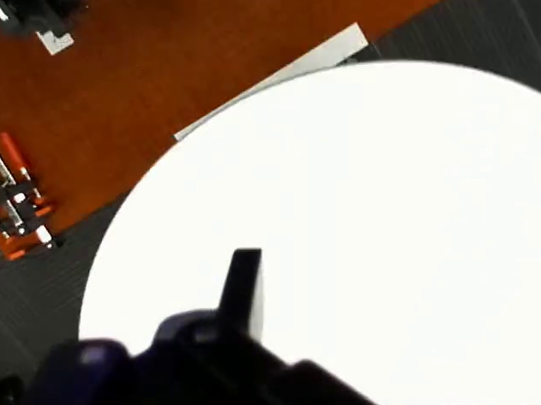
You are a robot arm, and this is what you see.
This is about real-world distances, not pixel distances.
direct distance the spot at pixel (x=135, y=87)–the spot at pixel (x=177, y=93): 9 cm
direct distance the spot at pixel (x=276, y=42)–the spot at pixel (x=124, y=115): 37 cm
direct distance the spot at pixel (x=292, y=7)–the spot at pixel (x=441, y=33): 37 cm
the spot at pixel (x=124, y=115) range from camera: 137 cm
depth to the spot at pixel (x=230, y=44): 141 cm
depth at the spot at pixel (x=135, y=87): 136 cm
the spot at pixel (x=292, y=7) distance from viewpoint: 140 cm
